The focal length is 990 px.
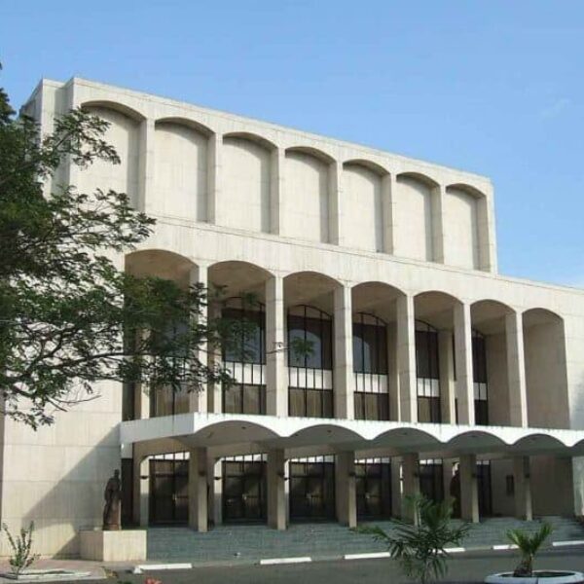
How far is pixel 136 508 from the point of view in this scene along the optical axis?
3728cm

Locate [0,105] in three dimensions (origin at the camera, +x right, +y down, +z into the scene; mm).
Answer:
(-4549, -2909, 15430)

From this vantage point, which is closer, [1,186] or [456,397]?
[1,186]

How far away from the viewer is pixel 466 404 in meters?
41.4

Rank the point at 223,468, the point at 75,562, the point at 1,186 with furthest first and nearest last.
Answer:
the point at 223,468, the point at 75,562, the point at 1,186

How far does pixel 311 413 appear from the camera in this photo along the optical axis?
138ft

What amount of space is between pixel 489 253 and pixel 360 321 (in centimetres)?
822

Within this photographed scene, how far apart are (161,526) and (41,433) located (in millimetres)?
7362

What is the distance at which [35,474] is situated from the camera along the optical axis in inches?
1238

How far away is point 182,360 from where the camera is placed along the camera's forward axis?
1792 cm

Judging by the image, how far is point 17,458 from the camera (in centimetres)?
3119

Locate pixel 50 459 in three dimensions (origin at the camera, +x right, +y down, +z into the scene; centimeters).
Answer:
(-777, 539, 3175)

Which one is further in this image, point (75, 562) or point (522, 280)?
point (522, 280)

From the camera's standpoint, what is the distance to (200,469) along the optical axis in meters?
33.7

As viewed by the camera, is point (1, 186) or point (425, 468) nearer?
point (1, 186)

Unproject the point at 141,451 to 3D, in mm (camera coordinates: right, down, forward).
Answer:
(-5371, 5684, 35312)

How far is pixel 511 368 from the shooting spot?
43.6m

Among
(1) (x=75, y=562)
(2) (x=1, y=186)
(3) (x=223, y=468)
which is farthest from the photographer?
(3) (x=223, y=468)

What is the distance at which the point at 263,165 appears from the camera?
42.6 metres

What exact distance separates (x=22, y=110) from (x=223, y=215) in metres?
9.05

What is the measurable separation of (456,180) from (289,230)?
10.4 m

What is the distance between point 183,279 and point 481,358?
17.8 metres

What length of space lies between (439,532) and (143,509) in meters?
24.2
